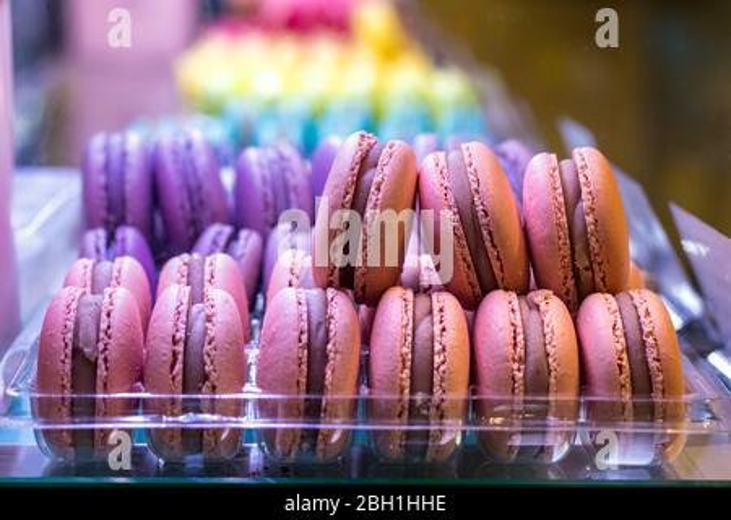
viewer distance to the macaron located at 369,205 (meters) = 0.485
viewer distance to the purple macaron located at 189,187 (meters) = 0.604
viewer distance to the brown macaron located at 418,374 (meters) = 0.466
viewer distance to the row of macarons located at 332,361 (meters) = 0.465
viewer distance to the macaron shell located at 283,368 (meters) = 0.466
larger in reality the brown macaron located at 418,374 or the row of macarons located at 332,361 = row of macarons
